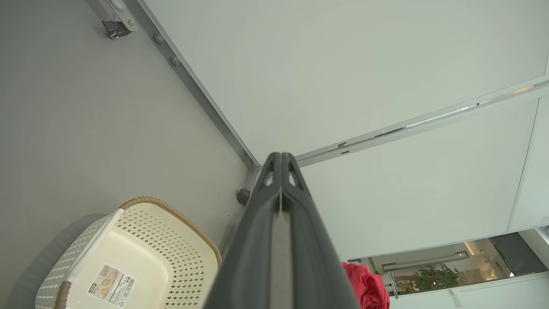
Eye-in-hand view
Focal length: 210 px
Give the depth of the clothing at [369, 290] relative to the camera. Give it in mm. 519mm
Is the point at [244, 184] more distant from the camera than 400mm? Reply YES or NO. YES
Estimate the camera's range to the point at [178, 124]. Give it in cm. 72.3cm
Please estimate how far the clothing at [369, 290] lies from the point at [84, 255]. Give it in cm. 59.4cm
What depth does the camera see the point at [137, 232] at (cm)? 46.6cm
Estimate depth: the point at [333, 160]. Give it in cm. 96.7cm
